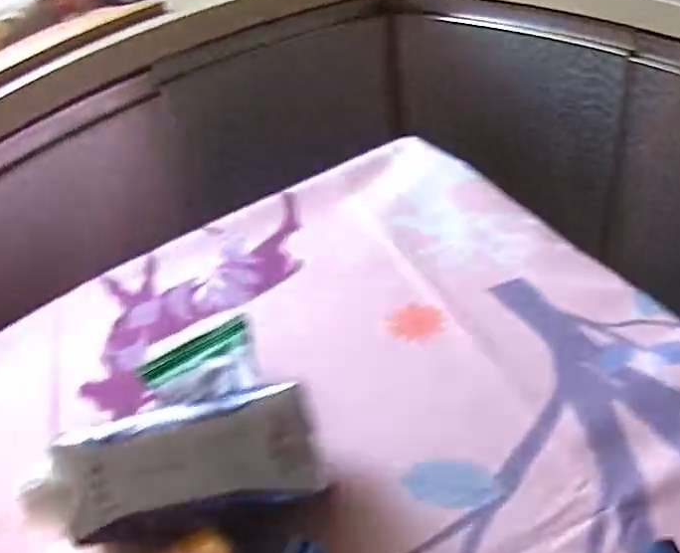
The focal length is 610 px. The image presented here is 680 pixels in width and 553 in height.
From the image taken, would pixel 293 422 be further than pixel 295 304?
No

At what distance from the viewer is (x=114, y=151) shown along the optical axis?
26.69 inches

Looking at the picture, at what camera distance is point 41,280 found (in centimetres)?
65.7

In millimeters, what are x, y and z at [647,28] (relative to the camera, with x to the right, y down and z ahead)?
(313, -291, 577)

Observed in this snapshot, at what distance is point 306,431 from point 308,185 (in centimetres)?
29.0

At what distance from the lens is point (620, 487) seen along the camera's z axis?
0.234 metres

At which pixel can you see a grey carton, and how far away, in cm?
[195,465], 22.6 cm

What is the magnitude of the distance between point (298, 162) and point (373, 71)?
18.3 cm

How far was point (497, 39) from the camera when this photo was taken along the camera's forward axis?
29.84 inches

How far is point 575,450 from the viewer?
0.837 feet

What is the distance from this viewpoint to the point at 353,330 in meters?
0.346

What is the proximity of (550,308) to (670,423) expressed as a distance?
0.334 ft

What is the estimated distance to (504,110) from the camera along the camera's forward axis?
805 mm

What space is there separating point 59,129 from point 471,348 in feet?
1.747

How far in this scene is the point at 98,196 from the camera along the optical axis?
683 millimetres

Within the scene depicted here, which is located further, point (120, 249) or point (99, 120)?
point (120, 249)

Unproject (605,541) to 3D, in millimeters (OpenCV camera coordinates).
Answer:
(107, 107, 216)

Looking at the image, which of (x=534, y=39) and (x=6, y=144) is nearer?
(x=6, y=144)
